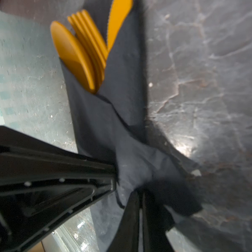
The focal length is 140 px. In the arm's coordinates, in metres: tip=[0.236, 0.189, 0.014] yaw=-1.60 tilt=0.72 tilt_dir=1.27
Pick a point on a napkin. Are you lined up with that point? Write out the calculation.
Napkin: at (139, 161)
Going straight down, the gripper lands at: (144, 195)
Offset right in the picture ≈ 0.001 m
Offset up in the picture ≈ 0.029 m
Picture right, in the arm's axes = (cos(yaw), sin(yaw)) = (cos(-1.60), sin(-1.60)) = (-0.029, -1.000)
Picture up, in the arm's axes = (-sin(yaw), cos(yaw)) = (1.000, -0.029)
Move = offset right * picture right + offset up * picture up = 0.001 * (-0.029, -1.000) + 0.029 * (1.000, -0.029) = (0.029, -0.002) m
New position = tip + move = (0.236, 0.189) + (0.029, -0.002) = (0.265, 0.187) m
Distance to move = sqrt(0.029^2 + (-0.002)^2) = 0.029 m
Lined up (within 0.02 m)? 0.029 >= 0.02, so no
